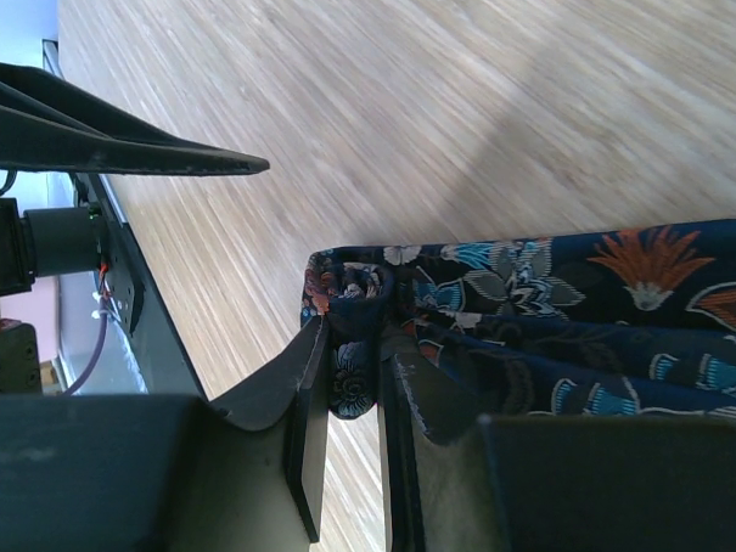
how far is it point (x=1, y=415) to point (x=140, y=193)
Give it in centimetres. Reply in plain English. Roughly 38.6 centimeters in a straight line.
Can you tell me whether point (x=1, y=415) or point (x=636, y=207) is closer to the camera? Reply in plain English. Pretty sure it's point (x=1, y=415).
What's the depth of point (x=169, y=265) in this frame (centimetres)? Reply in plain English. Its depth is about 35.0 centimeters.
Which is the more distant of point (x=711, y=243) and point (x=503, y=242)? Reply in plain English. The farther one is point (x=503, y=242).
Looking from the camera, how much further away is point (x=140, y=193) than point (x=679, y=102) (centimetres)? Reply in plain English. Roughly 28.2 centimeters.
